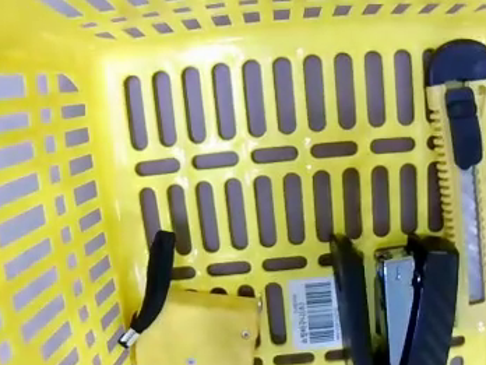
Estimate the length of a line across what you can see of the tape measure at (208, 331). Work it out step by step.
True size ≈ 5.8 cm
Edge pixels: (141, 309), (256, 347)
Apparent size = √((256 − 141)² + (347 − 309)²) = 121 px
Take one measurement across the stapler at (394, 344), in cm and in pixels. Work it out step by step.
True size ≈ 4.9 cm
Edge pixels: (347, 350), (450, 338)
Apparent size = √((450 − 347)² + (350 − 338)²) = 104 px
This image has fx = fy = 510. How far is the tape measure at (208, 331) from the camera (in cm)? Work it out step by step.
Distance from the camera = focal length × true size ÷ apparent size = 510 × 5.8 ÷ 121 = 24.4 cm
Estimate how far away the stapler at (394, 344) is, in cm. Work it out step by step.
Distance from the camera = focal length × true size ÷ apparent size = 510 × 4.9 ÷ 104 = 24.0 cm
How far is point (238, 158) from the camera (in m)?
0.232
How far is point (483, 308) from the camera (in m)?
0.254
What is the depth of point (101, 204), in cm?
22.4
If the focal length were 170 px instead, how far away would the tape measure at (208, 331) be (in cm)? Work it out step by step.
Distance from the camera = focal length × true size ÷ apparent size = 170 × 5.8 ÷ 121 = 8.1 cm
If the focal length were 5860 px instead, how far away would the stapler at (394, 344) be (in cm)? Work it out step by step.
Distance from the camera = focal length × true size ÷ apparent size = 5860 × 4.9 ÷ 104 = 276.1 cm
